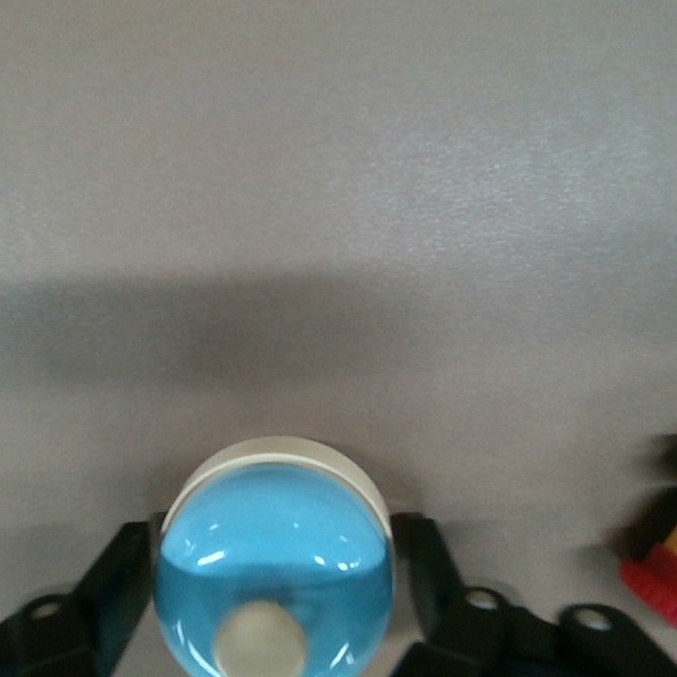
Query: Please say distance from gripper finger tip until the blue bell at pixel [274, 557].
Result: The gap is 5 cm.
